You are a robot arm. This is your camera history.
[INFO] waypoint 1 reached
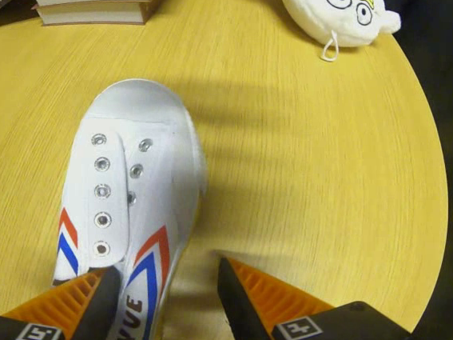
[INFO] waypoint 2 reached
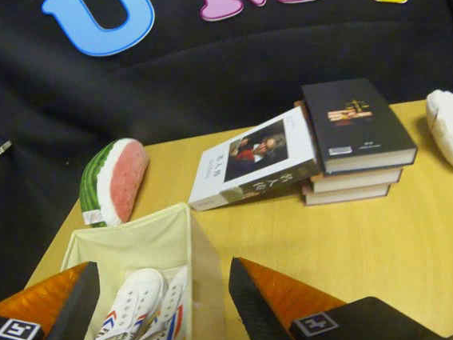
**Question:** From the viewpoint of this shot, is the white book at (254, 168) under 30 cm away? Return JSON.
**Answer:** {"estimate": false}

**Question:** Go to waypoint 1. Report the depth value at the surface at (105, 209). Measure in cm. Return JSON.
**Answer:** {"estimate_cm": 12.9}

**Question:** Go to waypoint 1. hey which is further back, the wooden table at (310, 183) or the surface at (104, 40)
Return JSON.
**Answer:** {"estimate": "surface at (104, 40)"}

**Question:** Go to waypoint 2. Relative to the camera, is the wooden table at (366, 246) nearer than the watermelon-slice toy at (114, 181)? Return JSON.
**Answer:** {"estimate": true}

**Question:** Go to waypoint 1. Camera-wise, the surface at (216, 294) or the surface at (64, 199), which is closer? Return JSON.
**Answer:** {"estimate": "surface at (64, 199)"}

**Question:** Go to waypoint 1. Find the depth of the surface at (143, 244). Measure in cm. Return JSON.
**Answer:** {"estimate_cm": 12.5}

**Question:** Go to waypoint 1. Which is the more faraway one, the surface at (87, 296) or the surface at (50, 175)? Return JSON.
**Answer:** {"estimate": "surface at (50, 175)"}

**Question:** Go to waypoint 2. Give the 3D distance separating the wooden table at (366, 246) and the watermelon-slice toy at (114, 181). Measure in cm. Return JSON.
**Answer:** {"estimate_cm": 53.3}

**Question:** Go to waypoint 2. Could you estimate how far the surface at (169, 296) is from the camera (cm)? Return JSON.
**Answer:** {"estimate_cm": 38.2}

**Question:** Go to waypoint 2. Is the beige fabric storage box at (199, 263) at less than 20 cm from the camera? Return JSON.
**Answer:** {"estimate": false}

